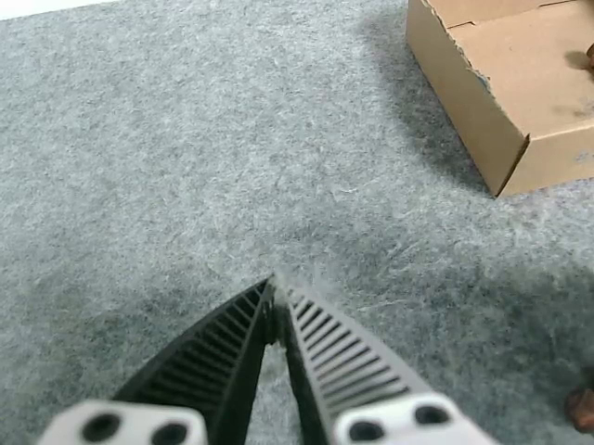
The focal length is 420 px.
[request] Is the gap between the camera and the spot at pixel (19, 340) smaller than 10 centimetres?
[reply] no
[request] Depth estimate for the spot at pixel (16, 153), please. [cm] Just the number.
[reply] 29.3
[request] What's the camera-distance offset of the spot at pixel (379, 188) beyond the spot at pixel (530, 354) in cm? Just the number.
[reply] 5.4
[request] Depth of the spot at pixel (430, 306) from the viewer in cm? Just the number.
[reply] 20.5
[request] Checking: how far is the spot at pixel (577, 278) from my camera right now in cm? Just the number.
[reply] 20.4
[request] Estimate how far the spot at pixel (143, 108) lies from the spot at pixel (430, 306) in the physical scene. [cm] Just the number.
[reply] 23.4
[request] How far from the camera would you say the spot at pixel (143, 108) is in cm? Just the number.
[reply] 30.1
